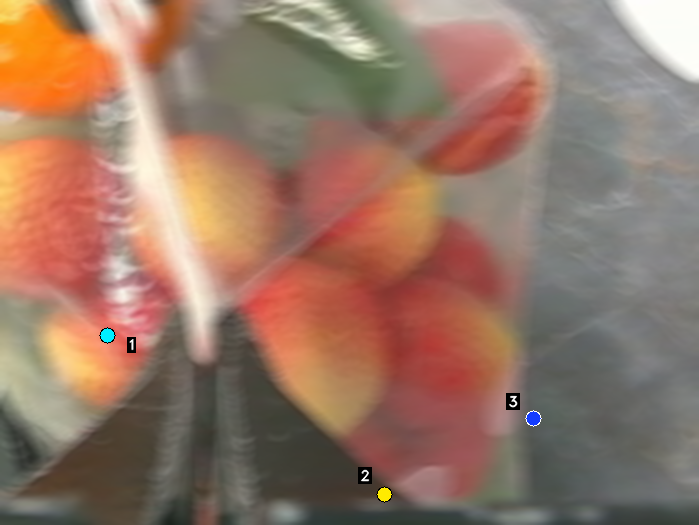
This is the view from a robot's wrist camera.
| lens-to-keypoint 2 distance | 8 cm. |
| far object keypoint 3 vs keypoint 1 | Keypoint 3. |
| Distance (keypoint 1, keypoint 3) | 27 cm. |
